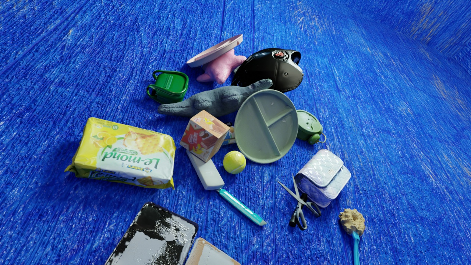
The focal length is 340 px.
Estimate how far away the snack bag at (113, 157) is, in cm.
82.4
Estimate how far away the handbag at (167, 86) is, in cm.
107.2
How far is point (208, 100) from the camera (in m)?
1.004
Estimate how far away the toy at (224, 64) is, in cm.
123.5
